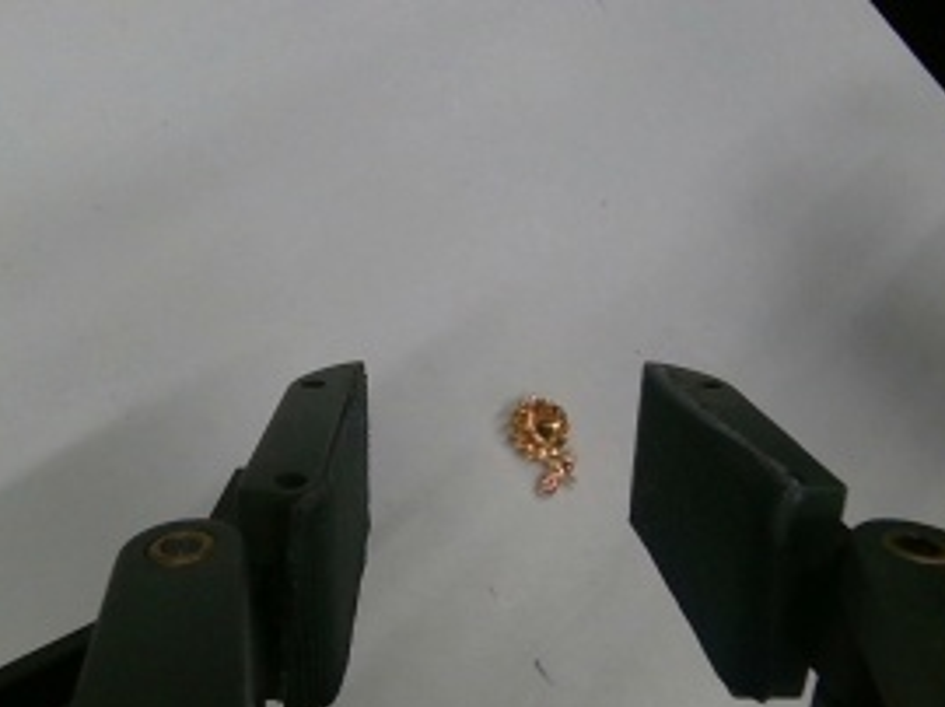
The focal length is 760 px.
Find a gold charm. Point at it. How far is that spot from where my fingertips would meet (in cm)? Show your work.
Where the fingertips would meet: pixel (516, 470), depth: about 11.4 cm
Gold charm: pixel (540, 435), depth: about 16.8 cm
Ahead = object depth - fingertip depth = 16.8 - 11.4 = 5.4 cm
Right of the fingertips: about 1.0 cm
Down from the fingertips: about -0.4 cm
Straight-line distance = sqrt(ahead^2 + right^2 + down^2) = sqrt(5.4^2 + 1.0^2 + (-0.4)^2) = 5.5 cm
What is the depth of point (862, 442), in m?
0.21
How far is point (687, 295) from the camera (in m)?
0.20
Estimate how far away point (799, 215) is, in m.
0.23
